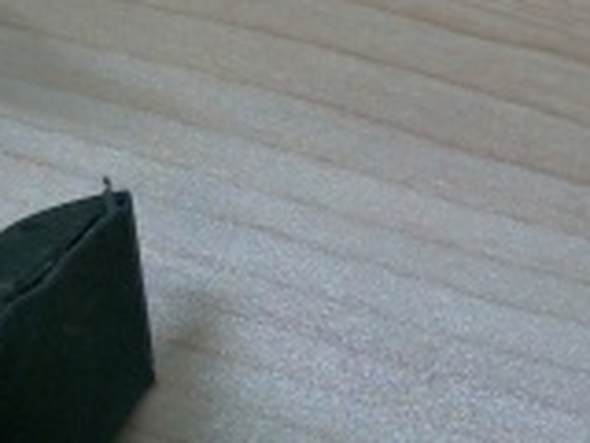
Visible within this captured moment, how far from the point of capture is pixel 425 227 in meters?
0.104

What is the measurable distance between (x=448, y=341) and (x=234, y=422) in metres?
0.027

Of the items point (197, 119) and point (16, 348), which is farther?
point (197, 119)

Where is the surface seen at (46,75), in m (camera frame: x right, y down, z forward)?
(-0.035, -0.021, 0.125)

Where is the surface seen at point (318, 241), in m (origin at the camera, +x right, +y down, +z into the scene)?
(0.004, 0.003, 0.107)

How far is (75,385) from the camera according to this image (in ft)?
0.253

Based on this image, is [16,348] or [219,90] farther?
[219,90]

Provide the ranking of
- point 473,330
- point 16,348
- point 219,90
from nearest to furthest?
point 16,348, point 473,330, point 219,90

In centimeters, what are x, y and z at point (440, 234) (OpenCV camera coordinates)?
(1.9, 0.2, 10.4)

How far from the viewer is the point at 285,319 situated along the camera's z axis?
0.103 m

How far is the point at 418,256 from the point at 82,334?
0.043 meters

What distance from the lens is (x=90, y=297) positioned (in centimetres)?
7.8

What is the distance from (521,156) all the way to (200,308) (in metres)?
0.046

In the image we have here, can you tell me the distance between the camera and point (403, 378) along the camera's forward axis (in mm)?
97

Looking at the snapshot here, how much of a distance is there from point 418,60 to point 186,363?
0.052 metres

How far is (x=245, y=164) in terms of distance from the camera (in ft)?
0.371

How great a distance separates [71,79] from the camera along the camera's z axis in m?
0.124

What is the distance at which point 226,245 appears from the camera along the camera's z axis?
0.357 feet

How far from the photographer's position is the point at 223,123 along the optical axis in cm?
11.6

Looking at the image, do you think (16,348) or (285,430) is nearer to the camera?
(16,348)

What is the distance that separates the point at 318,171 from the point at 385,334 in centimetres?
2.4

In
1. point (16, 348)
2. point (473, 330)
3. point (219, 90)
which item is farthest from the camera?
point (219, 90)
